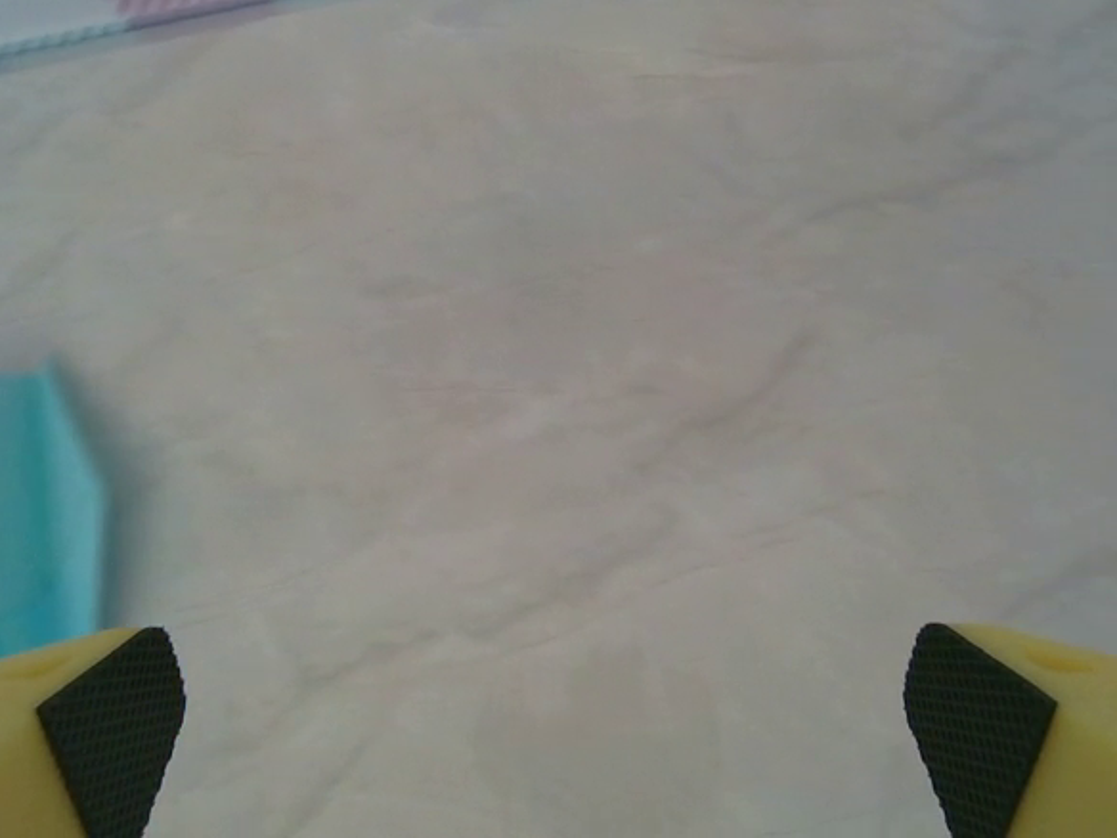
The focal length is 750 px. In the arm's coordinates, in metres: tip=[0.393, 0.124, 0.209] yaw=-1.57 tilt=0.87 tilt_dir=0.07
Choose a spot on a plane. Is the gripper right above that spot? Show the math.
Plane: pixel (2, 494)
Where the gripper would land: (588, 690)
Gap right in the picture ≈ -0.234 m
Gap up in the picture ≈ 0.076 m
Picture right, in the arm's axes = (cos(yaw), sin(yaw)) = (cos(-1.57), sin(-1.57)) = (0.001, -1.000)
Picture up, in the arm's axes = (-sin(yaw), cos(yaw)) = (1.000, 0.001)
Move = gap right × picture right + gap up × picture up = -0.234 × (0.001, -1.000) + 0.076 × (1.000, 0.001) = (0.076, 0.234) m
New position = tip + move = (0.393, 0.124) + (0.076, 0.234) = (0.469, 0.358) m
Distance to move = √(0.076² + 0.234²) = 0.246 m
Lined up (within 0.02 m)? 0.246 ≥ 0.02, so no
